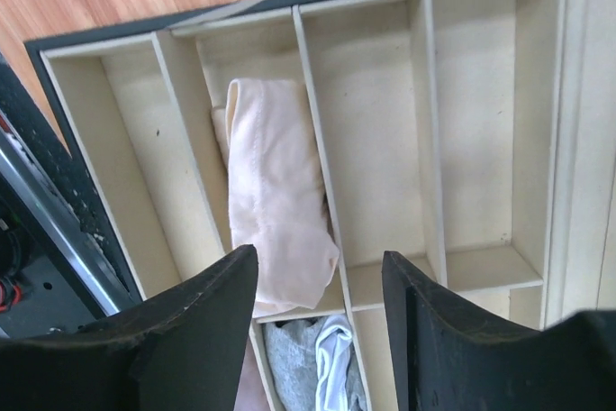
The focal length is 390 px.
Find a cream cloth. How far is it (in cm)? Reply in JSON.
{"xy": [277, 215], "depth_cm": 17.8}
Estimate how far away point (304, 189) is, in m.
0.197
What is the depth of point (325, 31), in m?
0.211
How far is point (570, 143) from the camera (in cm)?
19.1
